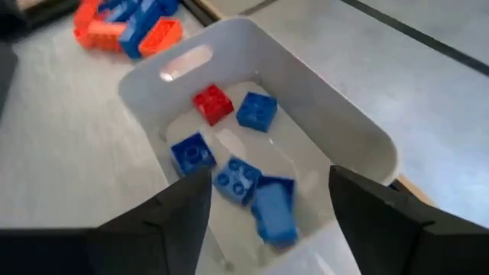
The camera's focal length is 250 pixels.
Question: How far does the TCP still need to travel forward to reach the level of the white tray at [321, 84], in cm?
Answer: 8.7 centimeters

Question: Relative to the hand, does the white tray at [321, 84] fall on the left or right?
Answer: right

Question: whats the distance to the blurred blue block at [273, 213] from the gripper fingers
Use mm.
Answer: 87 millimeters

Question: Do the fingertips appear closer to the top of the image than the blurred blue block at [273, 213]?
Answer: yes

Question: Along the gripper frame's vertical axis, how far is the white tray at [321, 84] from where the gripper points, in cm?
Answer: 2.8 centimeters up

